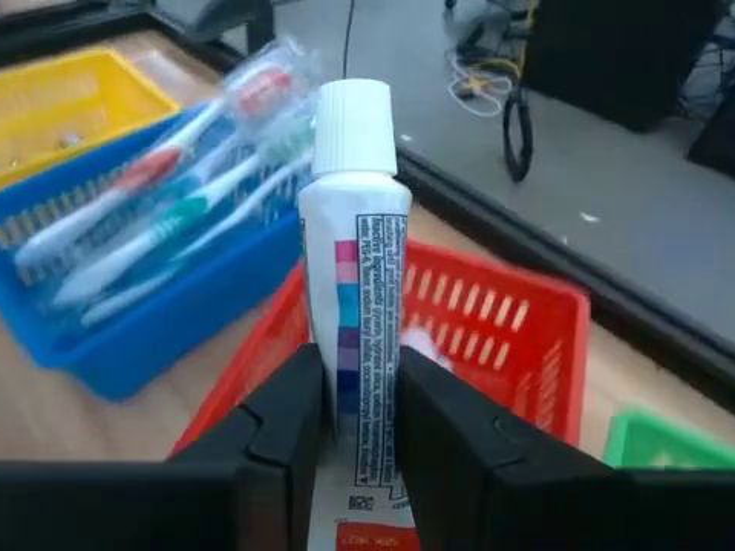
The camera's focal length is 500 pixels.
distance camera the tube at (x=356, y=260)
It's 9.3cm away.
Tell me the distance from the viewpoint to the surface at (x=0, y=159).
The depth is 29.7cm.
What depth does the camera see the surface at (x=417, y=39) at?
I'd say 264.8cm.
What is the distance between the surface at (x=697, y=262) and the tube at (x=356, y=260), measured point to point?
That's roughly 184.6cm.
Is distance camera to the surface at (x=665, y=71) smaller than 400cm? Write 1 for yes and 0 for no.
1
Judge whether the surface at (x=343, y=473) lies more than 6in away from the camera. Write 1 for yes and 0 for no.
0
